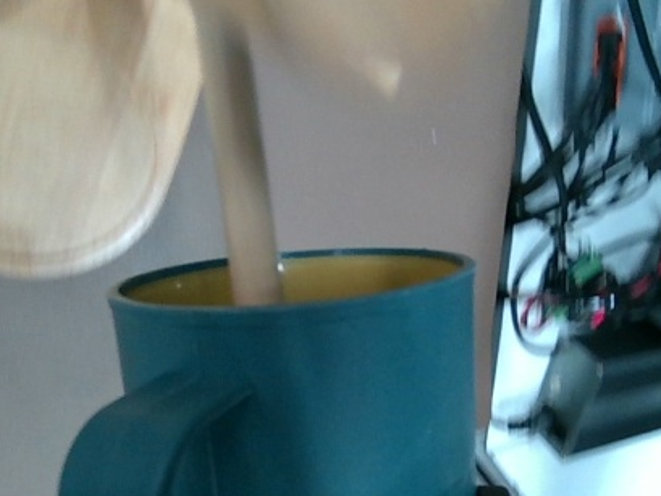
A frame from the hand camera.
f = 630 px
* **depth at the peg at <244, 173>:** 12 cm
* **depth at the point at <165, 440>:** 9 cm
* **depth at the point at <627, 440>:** 62 cm
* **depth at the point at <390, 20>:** 7 cm
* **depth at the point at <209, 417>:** 9 cm
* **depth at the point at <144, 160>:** 34 cm
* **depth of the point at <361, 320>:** 10 cm
